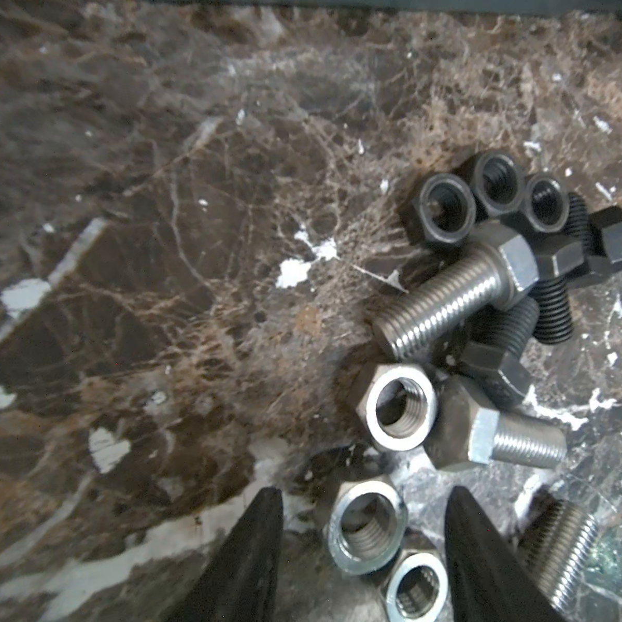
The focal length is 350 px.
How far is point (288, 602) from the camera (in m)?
0.101
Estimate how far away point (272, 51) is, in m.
0.105
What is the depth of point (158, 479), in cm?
9.1
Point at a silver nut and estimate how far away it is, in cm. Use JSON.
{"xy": [367, 525], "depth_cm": 10.6}
